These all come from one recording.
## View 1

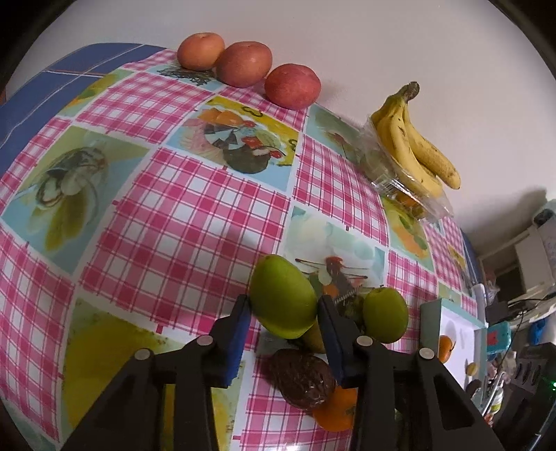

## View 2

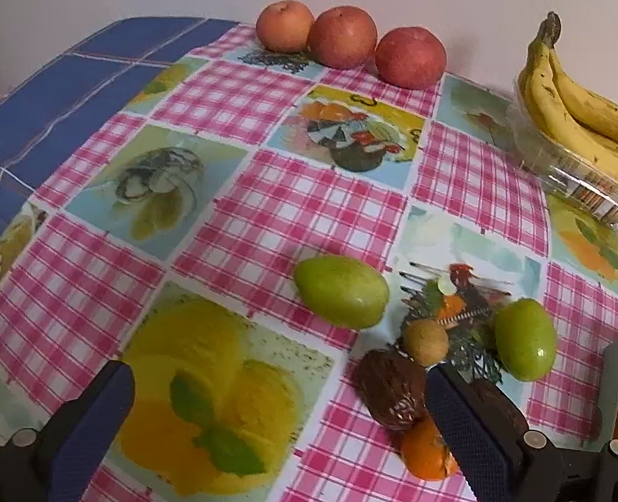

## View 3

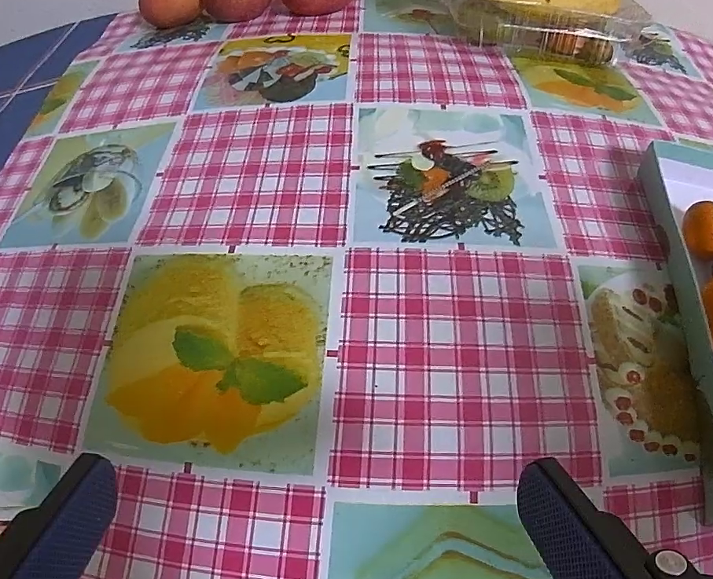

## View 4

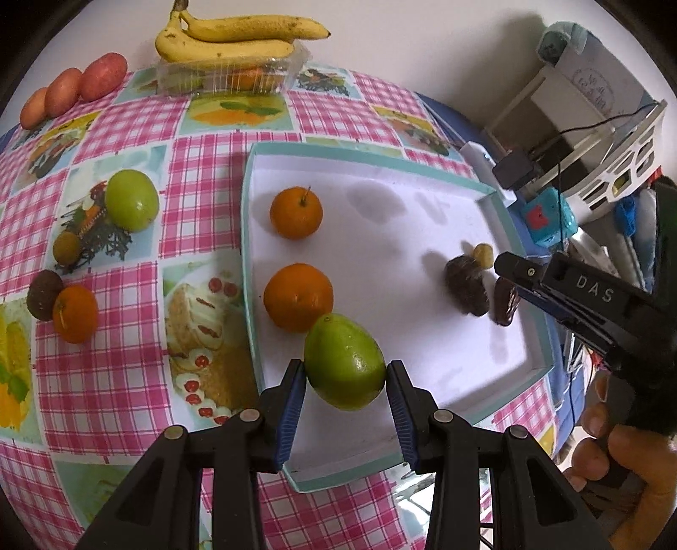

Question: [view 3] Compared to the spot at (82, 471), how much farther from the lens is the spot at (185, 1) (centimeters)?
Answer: By about 31.9 centimeters.

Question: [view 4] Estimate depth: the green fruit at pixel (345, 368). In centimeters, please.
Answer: I'd estimate 10.3 centimeters.

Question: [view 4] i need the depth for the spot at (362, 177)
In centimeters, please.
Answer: Its depth is about 22.4 centimeters.

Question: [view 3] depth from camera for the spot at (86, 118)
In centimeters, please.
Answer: Somewhere near 33.8 centimeters.

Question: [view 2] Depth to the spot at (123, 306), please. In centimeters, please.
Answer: 19.4 centimeters from the camera.

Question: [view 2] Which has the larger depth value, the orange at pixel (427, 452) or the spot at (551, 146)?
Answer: The spot at (551, 146) is further.

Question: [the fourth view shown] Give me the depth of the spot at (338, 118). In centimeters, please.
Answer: About 24.6 centimeters from the camera.

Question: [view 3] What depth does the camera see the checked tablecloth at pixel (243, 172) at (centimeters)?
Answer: The checked tablecloth at pixel (243, 172) sits about 29.2 centimeters away.

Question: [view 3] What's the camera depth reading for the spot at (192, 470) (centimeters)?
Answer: 19.0 centimeters, roughly.

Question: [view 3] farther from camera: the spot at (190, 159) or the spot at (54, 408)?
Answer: The spot at (190, 159) is more distant.

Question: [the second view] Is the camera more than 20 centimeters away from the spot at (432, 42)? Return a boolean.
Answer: true

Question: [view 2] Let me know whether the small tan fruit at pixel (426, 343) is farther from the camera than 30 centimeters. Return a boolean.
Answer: false

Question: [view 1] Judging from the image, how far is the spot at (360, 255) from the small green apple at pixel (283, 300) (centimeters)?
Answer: I'd say 11.9 centimeters.

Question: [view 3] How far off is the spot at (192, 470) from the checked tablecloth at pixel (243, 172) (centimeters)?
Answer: Just about 18.4 centimeters.

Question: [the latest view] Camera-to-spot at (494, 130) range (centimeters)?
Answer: Close to 46.9 centimeters.

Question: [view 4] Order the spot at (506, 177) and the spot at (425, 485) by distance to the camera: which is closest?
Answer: I'd say the spot at (425, 485).

